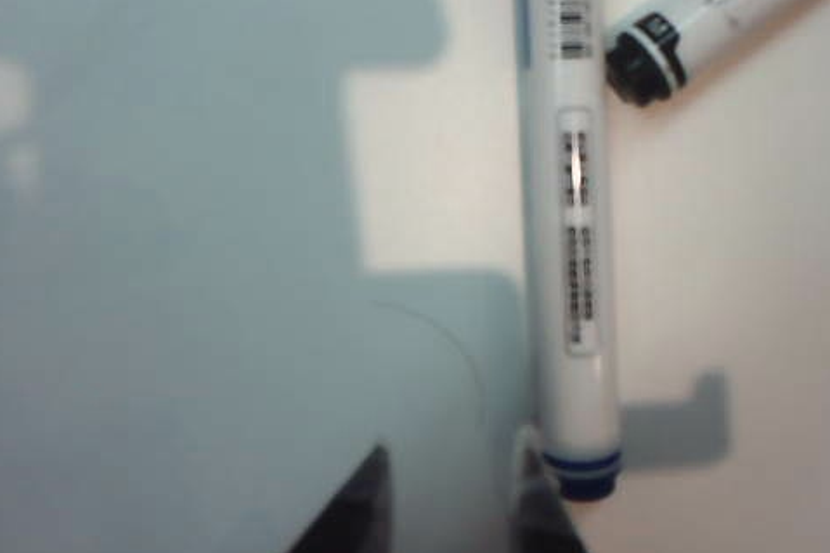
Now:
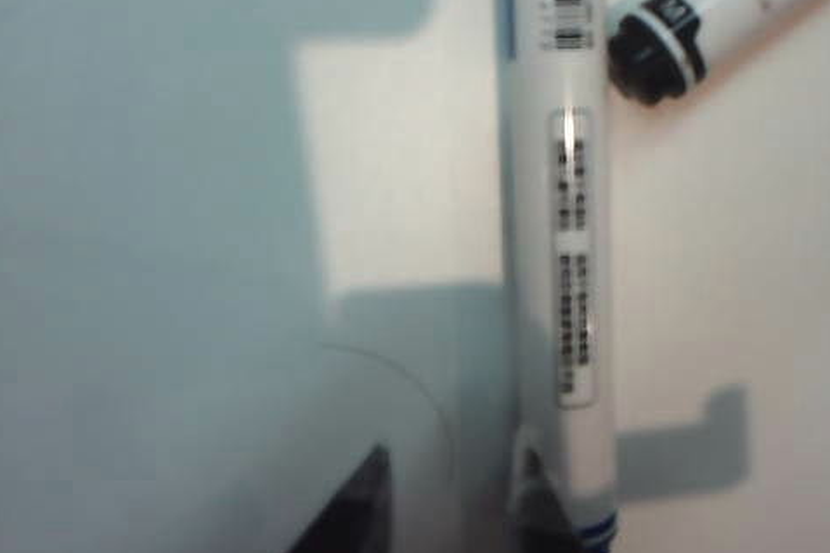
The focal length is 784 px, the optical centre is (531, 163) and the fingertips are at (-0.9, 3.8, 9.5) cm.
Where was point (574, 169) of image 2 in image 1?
[578, 155]
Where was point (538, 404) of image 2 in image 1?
[551, 355]
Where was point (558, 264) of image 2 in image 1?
[566, 234]
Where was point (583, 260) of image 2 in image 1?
[586, 232]
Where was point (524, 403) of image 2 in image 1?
[541, 354]
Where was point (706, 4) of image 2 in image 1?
[684, 23]
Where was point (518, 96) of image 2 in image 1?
[533, 96]
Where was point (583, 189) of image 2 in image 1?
[585, 172]
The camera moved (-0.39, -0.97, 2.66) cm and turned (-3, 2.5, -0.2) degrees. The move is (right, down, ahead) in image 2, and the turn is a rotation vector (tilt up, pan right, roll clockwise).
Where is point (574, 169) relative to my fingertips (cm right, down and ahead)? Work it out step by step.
Match in image 1: (578, 155)
Lens distortion: small
With the camera's turn undone = (578, 155) rotated by (3, -2.5, 0.2) degrees = (544, 114)
Parallax in y = 114 - 169 = -55 px
Pixels from centre = 114 - 163 = -49 px
Depth = (focal length * move down - pixels from centre * move ahead) / parallax = (784 * (-0.97) - (-49) * 2.66) / (-55) = (-760.48 - (-130.34)) / (-55) = -630.14 / (-55) = 11.5 cm
Right of the camera = (x - centre x) * depth / focal length = (574 - 531) * 11.5 / 784 = 0.6 cm
Down from the camera = (y - centre y) * depth / focal length = (169 - 163) * 11.5 / 784 = 0.1 cm
Offset = (right, down, depth) - fingertips = (0.6, 0.1, 11.5) - (-0.9, 3.8, 9.5) = (1.5, -3.7, 2.0) cm
If I closed now, would that point be between the fingertips? no
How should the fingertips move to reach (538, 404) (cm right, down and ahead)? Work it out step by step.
Match in image 1: (551, 355)
Lens distortion: small
With the camera's turn undone = (551, 355) rotated by (3, -2.5, 0.2) degrees = (516, 312)
Parallax in y = 312 - 404 = -92 px
Pixels from centre = 312 - 163 = 149 px
Depth = (focal length * move down - pixels from centre * move ahead) / parallax = (784 * (-0.97) - 149 * 2.66) / (-92) = (-760.48 - 396.34) / (-92) = -1156.82 / (-92) = 12.6 cm
Right of the camera = (x - centre x) * depth / focal length = (538 - 531) * 12.6 / 784 = 0.1 cm
Down from the camera = (y - centre y) * depth / focal length = (404 - 163) * 12.6 / 784 = 3.9 cm
Offset = (right, down, depth) - fingertips = (0.1, 3.9, 12.6) - (-0.9, 3.8, 9.5) = (1.0, 0.1, 3.1) cm
If I closed now, would that point be between the fingertips? no
